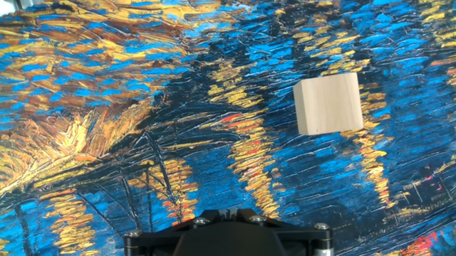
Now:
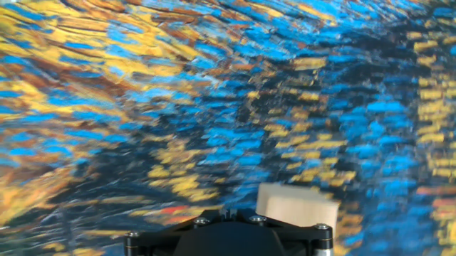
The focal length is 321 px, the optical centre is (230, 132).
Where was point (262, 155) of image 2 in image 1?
[296, 62]
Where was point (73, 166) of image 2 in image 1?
[151, 98]
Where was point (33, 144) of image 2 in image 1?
[118, 85]
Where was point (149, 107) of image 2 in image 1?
[201, 40]
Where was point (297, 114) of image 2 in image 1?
[319, 24]
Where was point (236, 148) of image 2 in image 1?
[275, 61]
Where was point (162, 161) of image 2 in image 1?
[218, 82]
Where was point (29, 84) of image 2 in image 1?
[109, 40]
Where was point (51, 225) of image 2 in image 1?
[142, 146]
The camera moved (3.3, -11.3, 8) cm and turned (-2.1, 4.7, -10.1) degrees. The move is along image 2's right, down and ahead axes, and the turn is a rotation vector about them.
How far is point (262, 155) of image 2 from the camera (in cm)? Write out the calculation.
Match in image 1: (296, 62)
Lens distortion: small
Corrected for the turn = (296, 62) rotated by (2.1, -4.7, 10.1) degrees = (282, 61)
Parallax in y = 61 - 155 = -94 px
Pixels from centre = 61 - 132 = -71 px
Depth = (focal length · move down - pixels from centre · move ahead) / parallax = (321 · (-11.3) - (-71) · 8) / (-94) = (-3627.3 - (-568)) / (-94) = -3059.3 / (-94) = 32.5 cm
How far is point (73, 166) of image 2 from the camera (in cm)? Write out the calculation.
Match in image 1: (151, 98)
Lens distortion: small
Corrected for the turn = (151, 98) rotated by (2.1, -4.7, 10.1) degrees = (131, 69)
Parallax in y = 69 - 166 = -97 px
Pixels from centre = 69 - 132 = -63 px
Depth = (focal length · move down - pixels from centre · move ahead) / parallax = (321 · (-11.3) - (-63) · 8) / (-97) = (-3627.3 - (-504)) / (-97) = -3123.3 / (-97) = 32.2 cm
